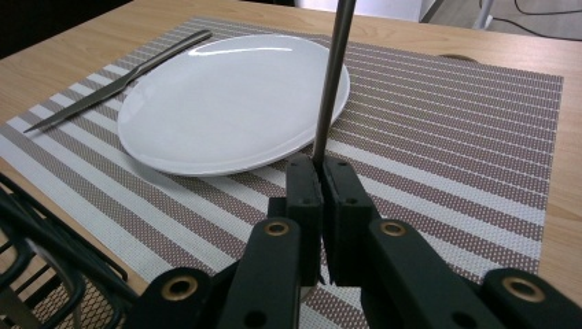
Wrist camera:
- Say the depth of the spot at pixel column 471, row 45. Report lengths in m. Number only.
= 0.294
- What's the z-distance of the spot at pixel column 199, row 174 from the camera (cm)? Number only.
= 19.7
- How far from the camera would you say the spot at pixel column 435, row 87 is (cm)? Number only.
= 25.5
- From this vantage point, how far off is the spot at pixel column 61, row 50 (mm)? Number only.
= 422
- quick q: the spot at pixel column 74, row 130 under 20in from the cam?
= Yes.
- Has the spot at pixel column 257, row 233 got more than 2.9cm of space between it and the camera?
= Yes.
